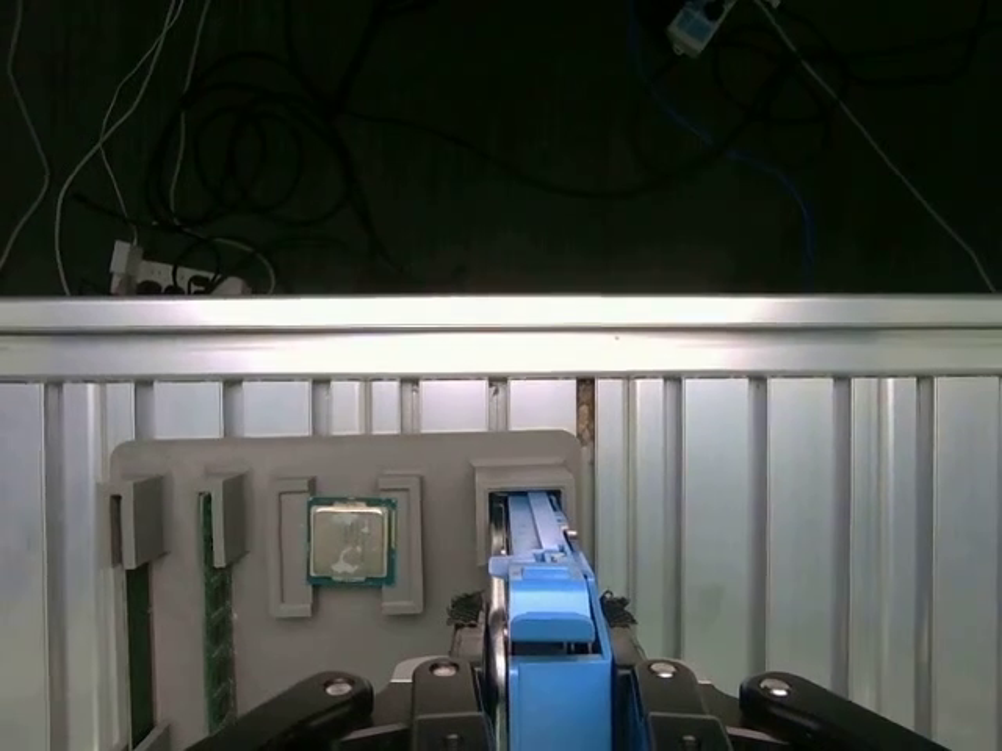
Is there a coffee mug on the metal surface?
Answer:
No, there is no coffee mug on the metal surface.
Length of the straight line joining the CPU @ x=348, y=542 and the object @ x=536, y=540? Measure in millimetres. No need to be exact.
Answer:
111 mm
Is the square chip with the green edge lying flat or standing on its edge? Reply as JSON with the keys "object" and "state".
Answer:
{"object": "square chip", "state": "lying flat"}
Find the depth of the CPU @ x=348, y=542. Measure in millimetres. No need to be exact.
Answer:
257 mm
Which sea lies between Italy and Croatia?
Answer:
The Adriatic Sea lies between Italy and Croatia.
The CPU @ x=348, y=542: how wide? Measure in millimetres. No need to be exact.
Answer:
37 mm
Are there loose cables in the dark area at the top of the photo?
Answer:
Yes, several cables.
